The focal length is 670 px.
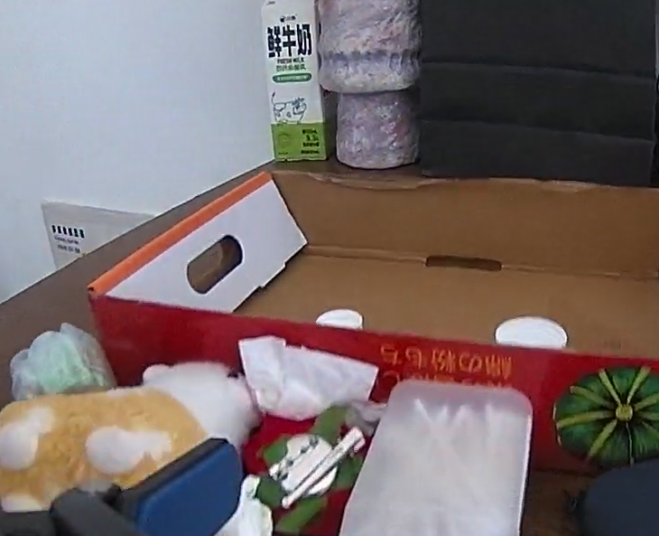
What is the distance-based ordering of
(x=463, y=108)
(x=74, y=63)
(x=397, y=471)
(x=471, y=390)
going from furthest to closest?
(x=74, y=63)
(x=463, y=108)
(x=471, y=390)
(x=397, y=471)

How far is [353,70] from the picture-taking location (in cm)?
73.9

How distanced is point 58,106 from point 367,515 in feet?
4.114

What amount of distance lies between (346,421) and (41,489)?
0.445 feet

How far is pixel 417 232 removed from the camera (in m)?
0.522

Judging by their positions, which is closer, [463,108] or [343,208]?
[343,208]

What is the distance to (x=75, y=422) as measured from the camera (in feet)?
0.833

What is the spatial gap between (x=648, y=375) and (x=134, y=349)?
268 mm

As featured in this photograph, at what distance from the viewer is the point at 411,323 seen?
44.4 cm

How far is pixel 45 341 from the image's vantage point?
0.359 metres

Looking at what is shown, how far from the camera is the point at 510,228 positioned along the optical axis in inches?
19.20

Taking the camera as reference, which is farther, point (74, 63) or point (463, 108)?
point (74, 63)

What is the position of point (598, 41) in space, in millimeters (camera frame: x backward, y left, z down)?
(-584, -252, -222)

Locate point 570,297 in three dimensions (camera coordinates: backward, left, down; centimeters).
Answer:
(-44.8, -16.7, 2.1)

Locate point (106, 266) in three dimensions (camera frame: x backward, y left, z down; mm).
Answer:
(-603, 208, -3)

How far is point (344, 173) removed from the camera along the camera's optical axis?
793mm

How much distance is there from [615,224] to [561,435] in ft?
0.740

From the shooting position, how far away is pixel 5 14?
1278 millimetres

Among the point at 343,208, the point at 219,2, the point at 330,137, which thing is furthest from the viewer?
the point at 219,2

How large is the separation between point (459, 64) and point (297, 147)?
255mm

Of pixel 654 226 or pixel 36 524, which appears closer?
pixel 36 524

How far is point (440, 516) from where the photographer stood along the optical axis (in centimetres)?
22.6

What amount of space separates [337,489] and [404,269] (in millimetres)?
268
